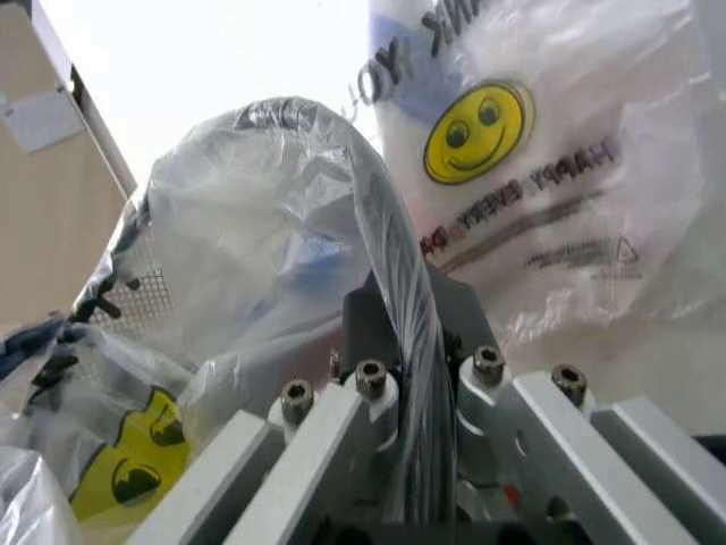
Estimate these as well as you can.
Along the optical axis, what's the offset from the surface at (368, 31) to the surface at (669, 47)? -13.6 centimeters
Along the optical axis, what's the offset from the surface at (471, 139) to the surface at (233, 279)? -19.3 centimeters
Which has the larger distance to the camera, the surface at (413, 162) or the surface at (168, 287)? the surface at (413, 162)
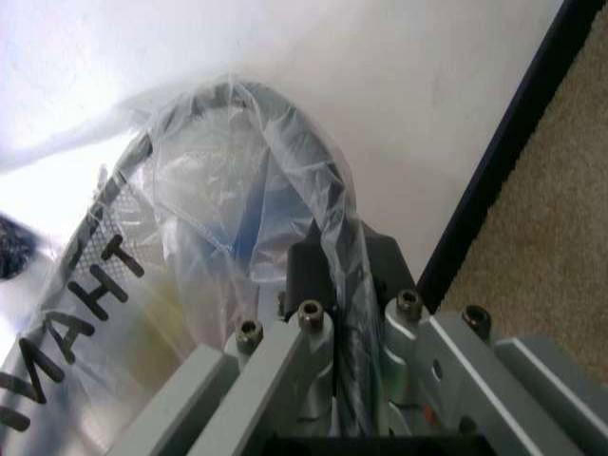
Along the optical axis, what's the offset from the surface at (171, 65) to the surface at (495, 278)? 10.2 centimeters
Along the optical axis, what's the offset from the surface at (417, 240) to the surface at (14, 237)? -13.8 centimeters
